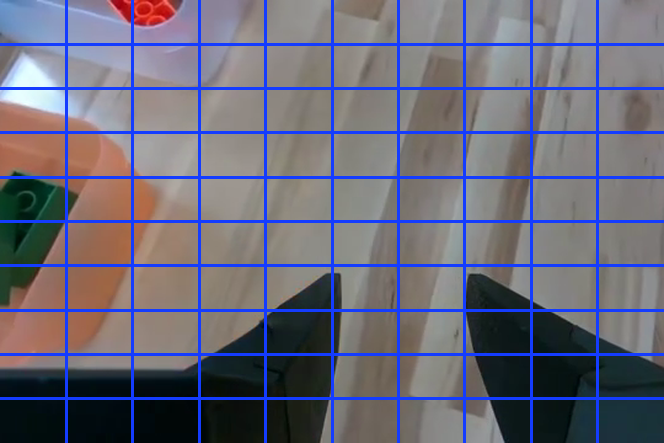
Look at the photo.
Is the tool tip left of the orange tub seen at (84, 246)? no
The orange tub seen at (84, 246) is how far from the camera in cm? 20.1 centimetres
